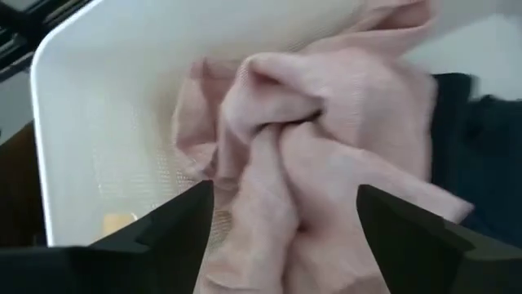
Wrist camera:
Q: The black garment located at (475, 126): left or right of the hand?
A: right
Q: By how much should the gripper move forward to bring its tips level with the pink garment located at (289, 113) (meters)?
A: 0.08
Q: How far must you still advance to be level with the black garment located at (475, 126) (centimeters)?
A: 11
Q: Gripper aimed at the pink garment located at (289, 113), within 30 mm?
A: Yes.
